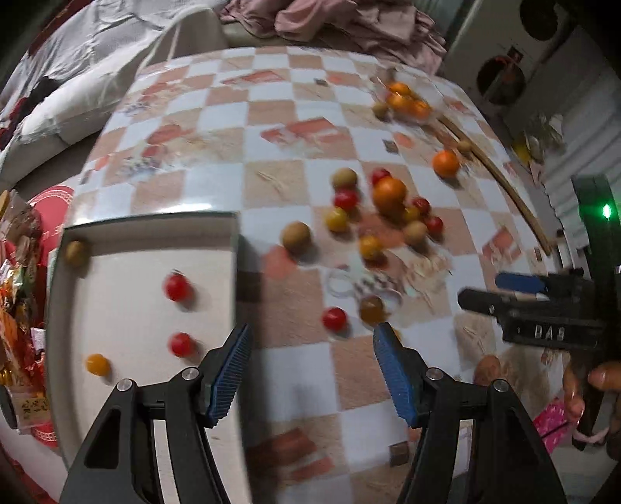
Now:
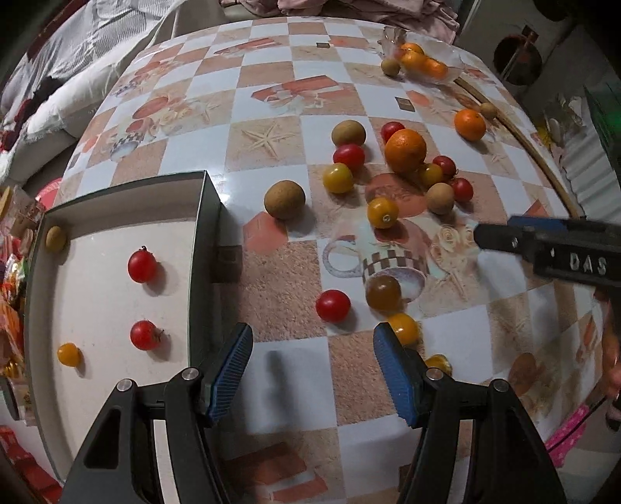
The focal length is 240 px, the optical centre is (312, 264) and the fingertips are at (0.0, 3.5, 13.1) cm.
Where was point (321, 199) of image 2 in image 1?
[322, 236]
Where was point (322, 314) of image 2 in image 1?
[325, 325]
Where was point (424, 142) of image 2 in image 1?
[405, 188]
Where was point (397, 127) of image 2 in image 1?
[384, 173]
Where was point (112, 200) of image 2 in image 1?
[142, 226]
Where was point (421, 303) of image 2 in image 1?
[400, 316]
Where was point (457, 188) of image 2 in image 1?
[431, 224]
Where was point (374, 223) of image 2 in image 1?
[364, 256]
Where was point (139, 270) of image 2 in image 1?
[174, 290]
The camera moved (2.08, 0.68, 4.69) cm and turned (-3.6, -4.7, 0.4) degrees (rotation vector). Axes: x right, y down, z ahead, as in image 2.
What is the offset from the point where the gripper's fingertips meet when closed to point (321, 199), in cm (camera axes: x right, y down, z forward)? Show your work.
In image 1: (322, 236)
Lens distortion: small
Without the rotation = (322, 236) rotated by (3.6, 4.7, -0.4) degrees = (342, 220)
Shift in x = 342 - 321 = 21 px
Pixels from centre = 342 - 312 = 30 px
Depth = (focal length * move right - pixels from centre * move ahead) / shift = (240 * 2.08 - 30 * 4.69) / 21 = (499.2 - 140.7) / 21 = 358.5 / 21 = 17.1 cm
Right of the camera = (x - centre x) * depth / focal length = (321 - 312) * 17.1 / 240 = 0.6 cm
Down from the camera = (y - centre y) * depth / focal length = (199 - 264) * 17.1 / 240 = -4.6 cm
Offset = (right, down, depth) - fingertips = (0.6, -4.6, 17.1) - (0.0, 3.5, 13.1) = (0.6, -8.1, 4.0) cm
Between the fingers? no
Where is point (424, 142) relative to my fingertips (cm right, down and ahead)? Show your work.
In image 1: (405, 188)
Lens distortion: too large to triangulate
Depth ≈ 15.4 cm
Right of the camera ≈ 8.7 cm
Down from the camera ≈ -9.5 cm
Offset = (right, down, depth) - fingertips = (8.7, -9.5, 15.4) - (0.0, 3.5, 13.1) = (8.7, -13.0, 2.3) cm
Between the fingers? no
